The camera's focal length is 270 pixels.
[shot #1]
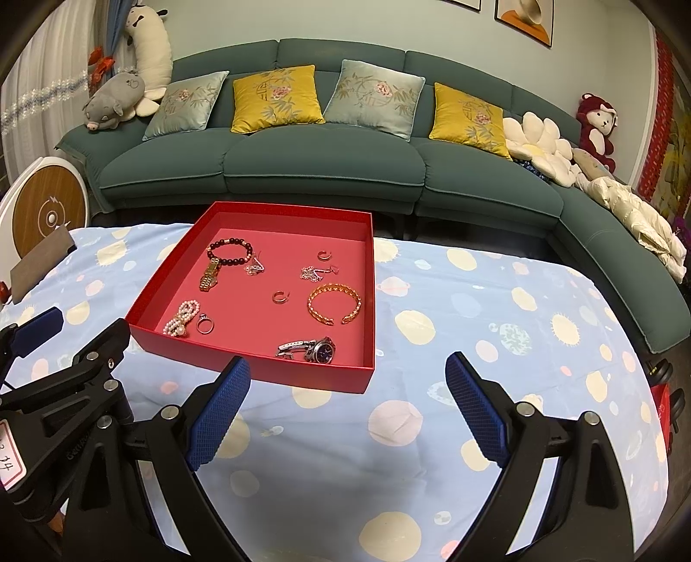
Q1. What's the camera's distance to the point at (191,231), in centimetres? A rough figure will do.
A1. Approximately 31 cm.

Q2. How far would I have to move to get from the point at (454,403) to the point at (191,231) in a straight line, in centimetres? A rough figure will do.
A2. Approximately 37 cm.

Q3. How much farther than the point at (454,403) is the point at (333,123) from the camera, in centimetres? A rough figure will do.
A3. Approximately 84 cm.

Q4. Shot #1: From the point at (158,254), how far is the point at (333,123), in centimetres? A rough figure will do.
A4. Approximately 101 cm.

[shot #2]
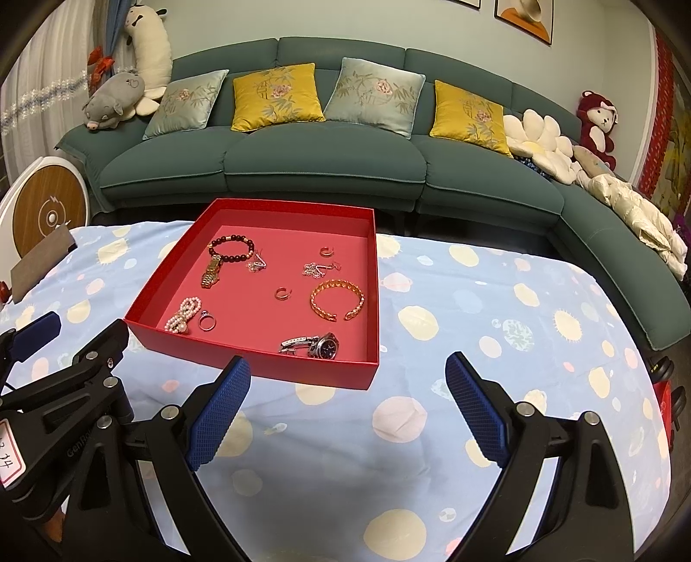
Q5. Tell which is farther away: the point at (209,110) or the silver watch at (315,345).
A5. The point at (209,110).

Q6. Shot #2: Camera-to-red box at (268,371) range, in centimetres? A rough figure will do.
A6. Approximately 21 cm.

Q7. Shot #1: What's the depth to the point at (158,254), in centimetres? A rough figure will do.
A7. Approximately 34 cm.

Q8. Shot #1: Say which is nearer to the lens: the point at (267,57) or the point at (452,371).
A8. The point at (452,371).

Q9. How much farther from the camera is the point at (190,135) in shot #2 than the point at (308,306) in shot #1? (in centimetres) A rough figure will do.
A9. 60 cm.

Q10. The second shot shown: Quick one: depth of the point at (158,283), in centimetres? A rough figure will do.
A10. Approximately 24 cm.

